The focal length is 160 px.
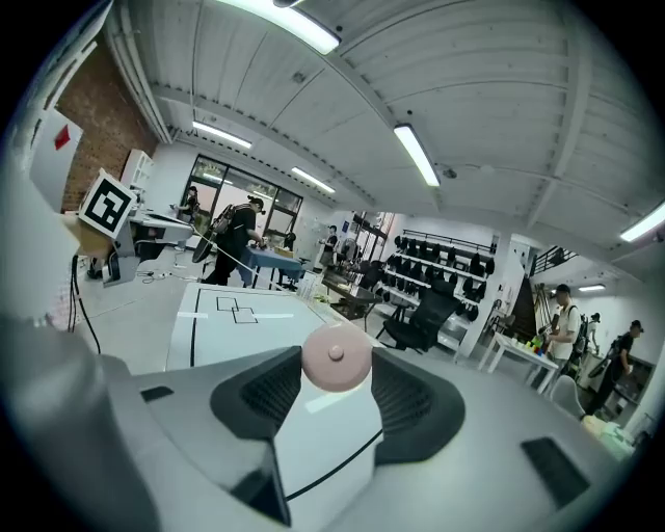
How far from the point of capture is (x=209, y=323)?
1.103 feet

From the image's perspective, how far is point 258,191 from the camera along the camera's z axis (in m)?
4.065

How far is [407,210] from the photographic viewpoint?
3.757 metres

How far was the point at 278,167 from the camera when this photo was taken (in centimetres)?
379.1

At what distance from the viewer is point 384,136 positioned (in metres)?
1.798

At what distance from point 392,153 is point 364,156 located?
551mm

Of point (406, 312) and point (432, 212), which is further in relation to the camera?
point (432, 212)

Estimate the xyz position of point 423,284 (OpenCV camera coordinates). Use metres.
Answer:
(1.690, 0.271, 2.806)

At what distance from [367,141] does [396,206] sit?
7.423ft

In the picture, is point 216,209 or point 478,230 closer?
point 216,209

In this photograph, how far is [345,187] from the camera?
3.666 metres

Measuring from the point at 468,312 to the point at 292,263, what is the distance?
2978 mm

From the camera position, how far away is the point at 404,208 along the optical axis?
3.801 metres

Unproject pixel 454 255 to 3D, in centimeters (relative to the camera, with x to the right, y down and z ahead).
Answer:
(213.2, -27.4, 242.6)

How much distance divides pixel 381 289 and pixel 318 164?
3092 millimetres

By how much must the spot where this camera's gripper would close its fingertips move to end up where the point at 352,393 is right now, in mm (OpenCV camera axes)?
(42, 211, 178)

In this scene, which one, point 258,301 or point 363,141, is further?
point 363,141

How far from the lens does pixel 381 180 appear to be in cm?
309.2

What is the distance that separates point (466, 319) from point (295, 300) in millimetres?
3047

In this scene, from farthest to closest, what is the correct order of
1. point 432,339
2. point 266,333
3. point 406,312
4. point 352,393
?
point 406,312 → point 432,339 → point 266,333 → point 352,393

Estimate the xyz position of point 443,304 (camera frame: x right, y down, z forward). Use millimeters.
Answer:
(1258, 409, 1615)

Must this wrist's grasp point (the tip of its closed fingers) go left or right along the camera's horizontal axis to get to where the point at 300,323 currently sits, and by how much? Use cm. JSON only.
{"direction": "left", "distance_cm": 11.7}

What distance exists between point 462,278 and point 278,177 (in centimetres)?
518.9

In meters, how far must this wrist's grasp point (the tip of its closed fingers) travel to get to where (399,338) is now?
1.726

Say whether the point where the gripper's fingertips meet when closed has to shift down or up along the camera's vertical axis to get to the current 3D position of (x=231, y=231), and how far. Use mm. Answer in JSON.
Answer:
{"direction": "up", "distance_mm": 532}

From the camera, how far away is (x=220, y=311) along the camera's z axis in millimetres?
408

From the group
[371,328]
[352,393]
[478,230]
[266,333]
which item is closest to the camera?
[352,393]
